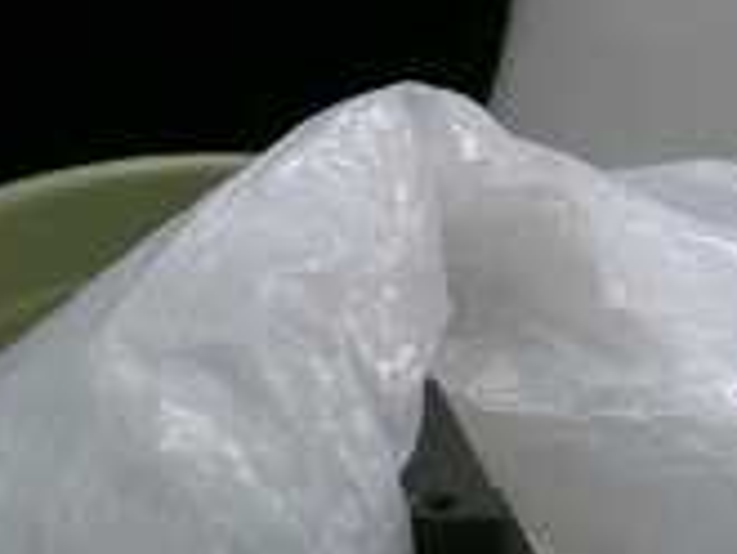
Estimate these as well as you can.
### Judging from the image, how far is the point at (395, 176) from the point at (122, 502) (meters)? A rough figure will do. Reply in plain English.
About 0.05 metres, straight-line.

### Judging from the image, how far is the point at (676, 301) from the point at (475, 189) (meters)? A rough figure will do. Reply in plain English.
About 0.03 metres, straight-line.

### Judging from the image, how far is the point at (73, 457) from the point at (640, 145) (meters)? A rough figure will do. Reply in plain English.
About 1.92 metres, straight-line.

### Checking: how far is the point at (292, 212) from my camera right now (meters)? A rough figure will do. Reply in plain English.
It's about 0.10 metres away.

